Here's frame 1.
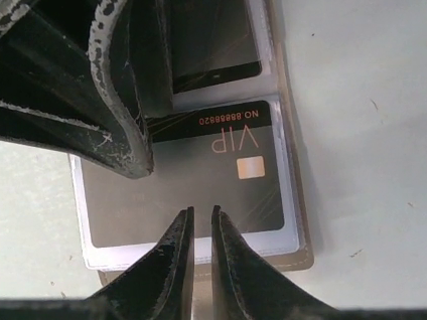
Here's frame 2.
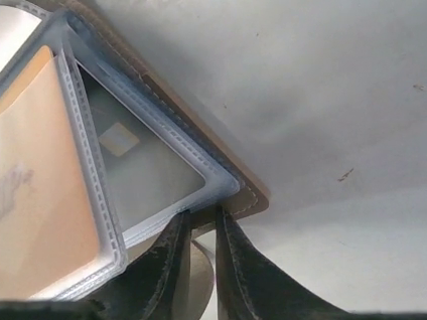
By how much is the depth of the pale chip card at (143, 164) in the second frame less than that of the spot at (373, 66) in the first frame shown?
1.9 inches
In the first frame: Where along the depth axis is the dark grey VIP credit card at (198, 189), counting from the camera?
7.5 inches
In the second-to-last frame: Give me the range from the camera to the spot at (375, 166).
7.5 inches
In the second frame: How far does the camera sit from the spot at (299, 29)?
4.0 inches
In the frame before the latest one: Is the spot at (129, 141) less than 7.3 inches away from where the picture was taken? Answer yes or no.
yes
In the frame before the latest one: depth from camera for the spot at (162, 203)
7.7 inches
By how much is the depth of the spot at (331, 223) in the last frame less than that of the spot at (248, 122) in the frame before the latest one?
1.5 inches
